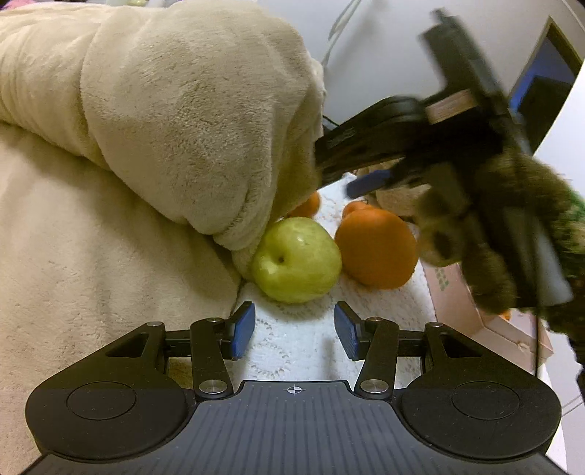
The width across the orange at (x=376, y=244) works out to 77 mm.
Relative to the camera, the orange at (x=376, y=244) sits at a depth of 217 mm.
